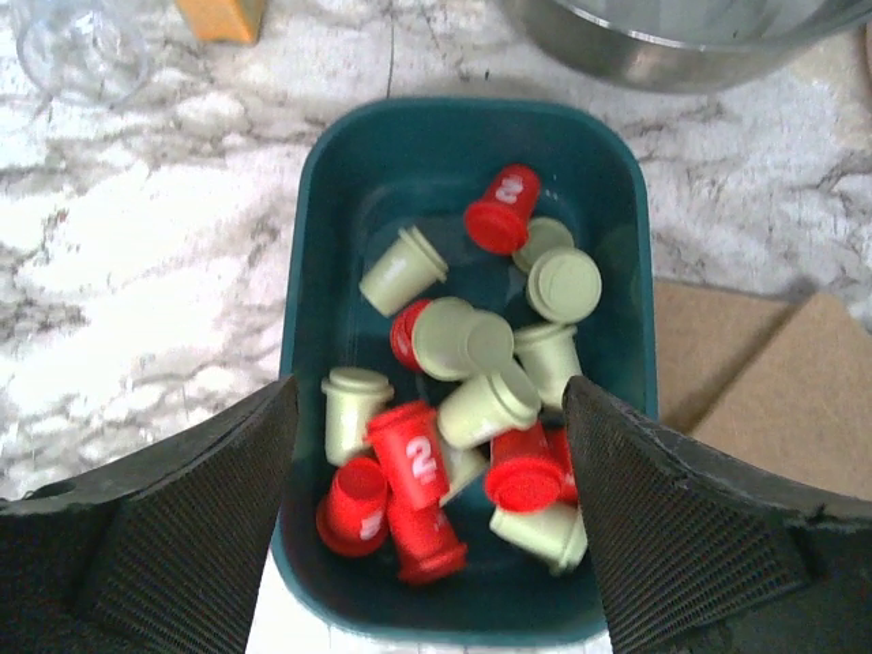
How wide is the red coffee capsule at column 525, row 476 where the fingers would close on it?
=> 1.4 inches
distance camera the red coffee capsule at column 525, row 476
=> 9.2 inches
